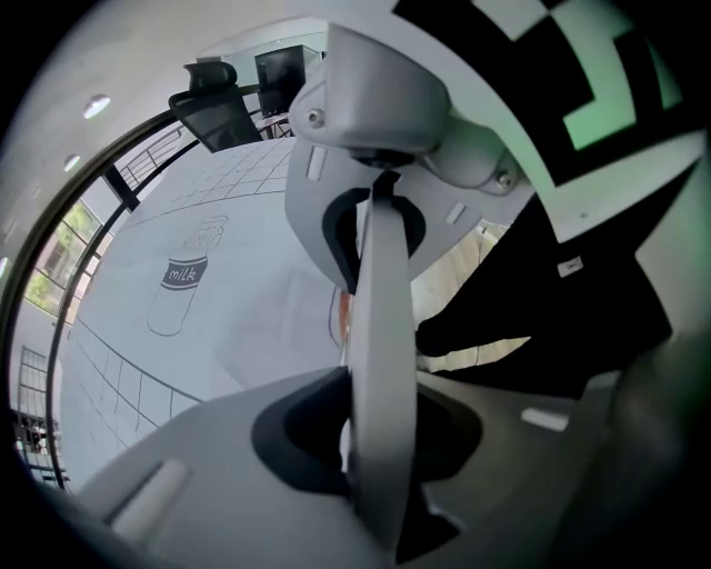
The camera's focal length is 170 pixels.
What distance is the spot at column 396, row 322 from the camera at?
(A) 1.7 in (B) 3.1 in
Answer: B
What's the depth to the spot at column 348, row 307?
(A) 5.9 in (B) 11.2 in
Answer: A
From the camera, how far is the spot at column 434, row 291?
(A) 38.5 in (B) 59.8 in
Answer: A
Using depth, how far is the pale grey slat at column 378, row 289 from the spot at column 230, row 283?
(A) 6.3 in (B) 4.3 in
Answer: A
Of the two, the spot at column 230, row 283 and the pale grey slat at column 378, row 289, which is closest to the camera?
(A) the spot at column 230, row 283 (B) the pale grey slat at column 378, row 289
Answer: B
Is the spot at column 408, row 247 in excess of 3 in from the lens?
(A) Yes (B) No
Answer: A
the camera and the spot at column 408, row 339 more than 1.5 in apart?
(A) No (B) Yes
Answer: B
